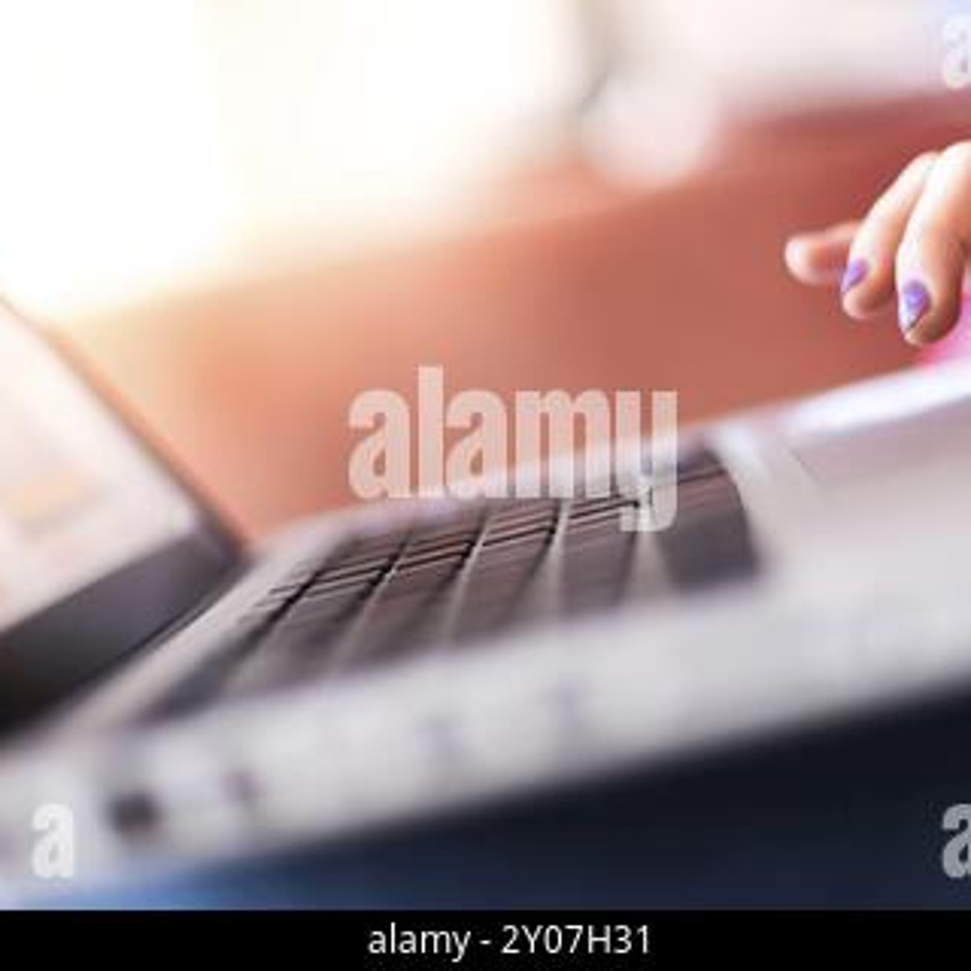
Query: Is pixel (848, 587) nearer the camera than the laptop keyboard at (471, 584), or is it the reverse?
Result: pixel (848, 587)
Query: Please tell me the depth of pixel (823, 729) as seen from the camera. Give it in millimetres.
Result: 255 mm
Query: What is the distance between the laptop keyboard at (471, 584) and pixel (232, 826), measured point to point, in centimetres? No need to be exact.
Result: 9 cm
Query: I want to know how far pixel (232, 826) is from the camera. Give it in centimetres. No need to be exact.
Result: 26 cm
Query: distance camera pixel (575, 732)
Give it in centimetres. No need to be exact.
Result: 26 cm
